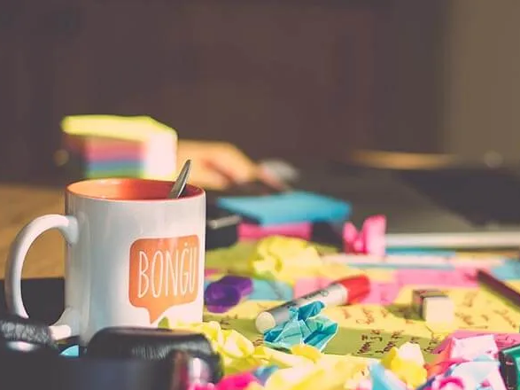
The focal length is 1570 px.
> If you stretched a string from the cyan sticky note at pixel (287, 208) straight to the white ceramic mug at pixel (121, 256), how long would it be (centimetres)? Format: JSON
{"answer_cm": 41.9}
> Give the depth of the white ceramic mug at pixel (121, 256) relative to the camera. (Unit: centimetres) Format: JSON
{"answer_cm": 87.5}
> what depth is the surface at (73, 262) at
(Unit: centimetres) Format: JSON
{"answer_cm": 89.0}
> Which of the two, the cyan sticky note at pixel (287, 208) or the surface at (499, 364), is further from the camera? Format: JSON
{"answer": "cyan sticky note at pixel (287, 208)"}
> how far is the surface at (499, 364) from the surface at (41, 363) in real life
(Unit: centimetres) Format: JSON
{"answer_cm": 25.0}
